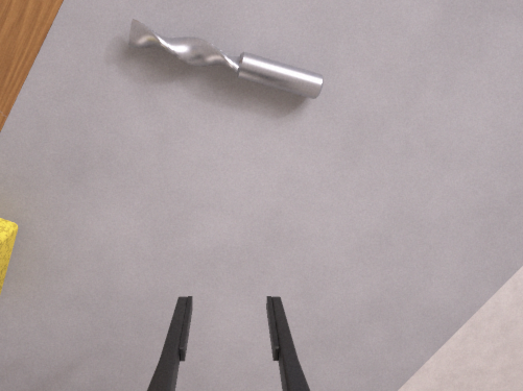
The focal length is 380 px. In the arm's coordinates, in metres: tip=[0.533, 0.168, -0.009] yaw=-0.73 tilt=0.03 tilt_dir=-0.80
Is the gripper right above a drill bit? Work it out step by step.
Drill bit: pixel (241, 64)
Going straight down, the gripper lands at: (226, 232)
Error right in the picture ~ 0.006 m
Error up in the picture ~ 0.094 m
Picture right, in the arm's axes = (cos(yaw), sin(yaw)) = (cos(-0.73), sin(-0.73)) = (0.745, -0.667)
Picture up, in the arm's axes = (-sin(yaw), cos(yaw)) = (0.667, 0.745)
Move = error right * picture right + error up * picture up = 0.006 * (0.745, -0.667) + 0.094 * (0.667, 0.745) = (0.067, 0.066) m
Goal = tip + move = (0.533, 0.168) + (0.067, 0.066) = (0.600, 0.234) m
Distance to move = sqrt(0.067**2 + 0.066**2) = 0.094 m
Lined up (within 0.02 m)? 0.094 >= 0.02, so no
